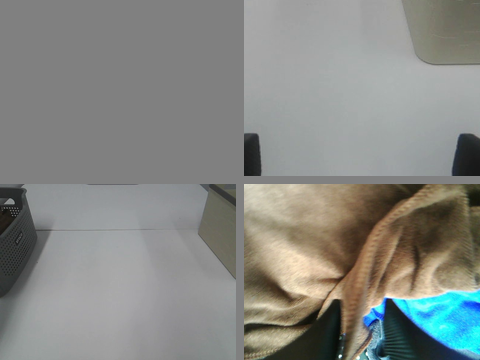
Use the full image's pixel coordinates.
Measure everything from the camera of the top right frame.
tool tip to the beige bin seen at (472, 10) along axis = 0.30m.
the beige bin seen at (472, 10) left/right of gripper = Right.
